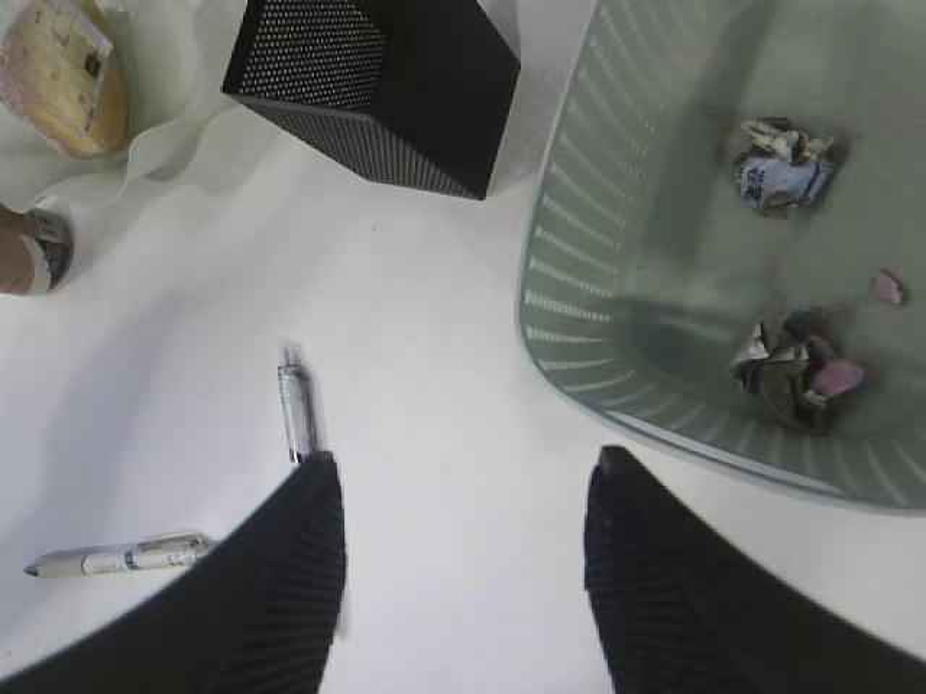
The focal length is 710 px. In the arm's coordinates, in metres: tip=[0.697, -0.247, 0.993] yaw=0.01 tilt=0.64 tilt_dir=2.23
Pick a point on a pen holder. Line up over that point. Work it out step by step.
Pen holder: at (397, 87)
Where the gripper would land: (594, 425)
Offset right in the picture: about -0.071 m
Offset up in the picture: about 0.120 m
Picture right, in the arm's axes = (cos(yaw), sin(yaw)) = (cos(0.01), sin(0.01)) = (1.000, 0.010)
Picture up, in the arm's axes = (-sin(yaw), cos(yaw)) = (-0.010, 1.000)
Move = offset right * picture right + offset up * picture up = -0.071 * (1.000, 0.010) + 0.120 * (-0.010, 1.000) = (-0.072, 0.119) m
Goal = tip + move = (0.697, -0.247) + (-0.072, 0.119) = (0.625, -0.128) m
Distance to move = sqrt((-0.072)^2 + 0.119^2) = 0.139 m
Lined up already (within 0.02 m)? 0.139 >= 0.02, so no
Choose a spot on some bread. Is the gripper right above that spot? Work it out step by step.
Bread: at (62, 86)
Where the gripper would land: (594, 425)
Offset right in the picture: about -0.313 m
Offset up in the picture: about 0.178 m
Picture right, in the arm's axes = (cos(yaw), sin(yaw)) = (cos(0.01), sin(0.01)) = (1.000, 0.010)
Picture up, in the arm's axes = (-sin(yaw), cos(yaw)) = (-0.010, 1.000)
Move = offset right * picture right + offset up * picture up = -0.313 * (1.000, 0.010) + 0.178 * (-0.010, 1.000) = (-0.315, 0.175) m
Goal = tip + move = (0.697, -0.247) + (-0.315, 0.175) = (0.382, -0.072) m
Distance to move = sqrt((-0.315)^2 + 0.175^2) = 0.360 m
Lined up (within 0.02 m)? 0.360 >= 0.02, so no
